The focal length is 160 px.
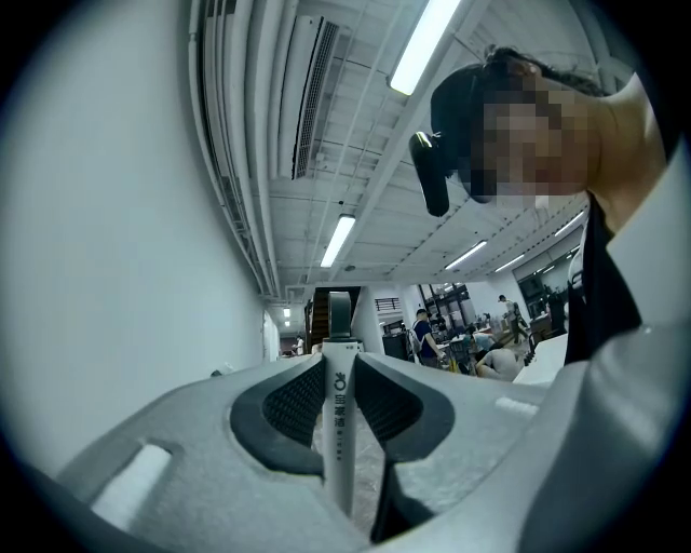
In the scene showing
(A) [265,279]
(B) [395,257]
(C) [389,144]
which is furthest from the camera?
(B) [395,257]

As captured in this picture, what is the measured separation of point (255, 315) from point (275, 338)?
1714 millimetres

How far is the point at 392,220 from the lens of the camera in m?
2.466

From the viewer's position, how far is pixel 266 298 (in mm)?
3693

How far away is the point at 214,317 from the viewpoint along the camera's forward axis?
1347 millimetres

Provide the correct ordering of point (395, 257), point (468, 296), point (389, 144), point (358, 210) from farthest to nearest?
point (468, 296)
point (395, 257)
point (358, 210)
point (389, 144)

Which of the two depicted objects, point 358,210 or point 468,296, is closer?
point 358,210

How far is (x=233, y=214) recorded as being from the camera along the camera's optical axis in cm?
166.7

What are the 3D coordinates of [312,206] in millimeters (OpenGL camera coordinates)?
(-358, 862, -2010)

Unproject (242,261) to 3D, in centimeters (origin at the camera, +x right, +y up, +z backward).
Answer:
(-155.9, 18.1, -237.5)

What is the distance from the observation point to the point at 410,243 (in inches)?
123.81

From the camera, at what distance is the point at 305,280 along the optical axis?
3.832 meters

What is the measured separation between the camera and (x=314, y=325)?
4739mm

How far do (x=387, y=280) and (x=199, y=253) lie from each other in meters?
3.930

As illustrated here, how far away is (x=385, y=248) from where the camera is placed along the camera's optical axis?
10.503ft

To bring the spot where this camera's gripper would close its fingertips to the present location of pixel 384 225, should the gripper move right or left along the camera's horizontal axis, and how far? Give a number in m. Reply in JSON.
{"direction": "right", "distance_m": 0.717}

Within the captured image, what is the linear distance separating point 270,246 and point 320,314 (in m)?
2.995

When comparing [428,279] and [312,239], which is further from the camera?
[428,279]

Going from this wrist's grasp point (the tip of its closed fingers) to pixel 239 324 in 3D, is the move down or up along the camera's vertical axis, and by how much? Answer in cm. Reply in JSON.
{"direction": "down", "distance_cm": 69.4}

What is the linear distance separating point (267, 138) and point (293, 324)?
4.667m

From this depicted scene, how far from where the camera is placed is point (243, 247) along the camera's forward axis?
6.300ft

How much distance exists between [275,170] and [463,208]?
2.840 metres

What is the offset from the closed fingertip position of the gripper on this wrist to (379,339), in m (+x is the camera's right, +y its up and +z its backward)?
(0.916, -1.513, -3.512)

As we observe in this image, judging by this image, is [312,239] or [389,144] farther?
[312,239]

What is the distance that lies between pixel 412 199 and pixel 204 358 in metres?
2.978

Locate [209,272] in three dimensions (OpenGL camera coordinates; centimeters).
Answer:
(-123.6, 0.5, -131.1)

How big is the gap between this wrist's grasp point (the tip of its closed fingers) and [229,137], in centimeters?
157.3
